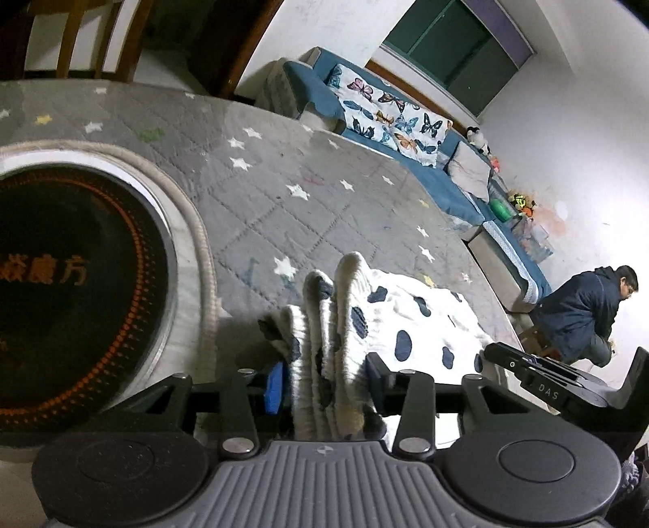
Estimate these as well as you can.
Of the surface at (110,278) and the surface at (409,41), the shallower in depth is the surface at (110,278).
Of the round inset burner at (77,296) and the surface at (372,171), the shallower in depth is the round inset burner at (77,296).
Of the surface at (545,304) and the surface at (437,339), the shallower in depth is the surface at (437,339).
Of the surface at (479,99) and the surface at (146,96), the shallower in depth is the surface at (146,96).
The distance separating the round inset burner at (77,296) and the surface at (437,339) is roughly 28.1 cm.
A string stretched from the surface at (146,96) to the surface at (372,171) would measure 39.9 cm.
